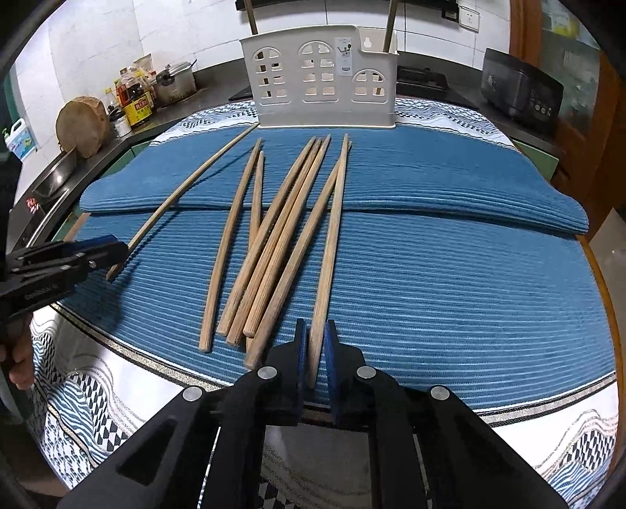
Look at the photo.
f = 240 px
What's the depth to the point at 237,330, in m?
0.119 metres
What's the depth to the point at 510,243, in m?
0.151 metres
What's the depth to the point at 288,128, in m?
0.285 metres
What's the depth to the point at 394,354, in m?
0.117 metres
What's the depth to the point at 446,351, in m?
0.114 metres
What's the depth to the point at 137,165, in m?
0.302 metres
